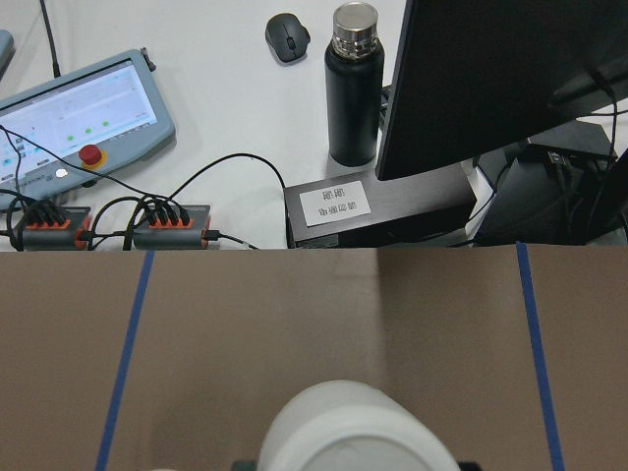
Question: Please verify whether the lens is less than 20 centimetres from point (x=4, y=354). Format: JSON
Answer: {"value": false}

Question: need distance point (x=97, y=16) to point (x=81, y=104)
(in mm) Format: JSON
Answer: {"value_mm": 270}

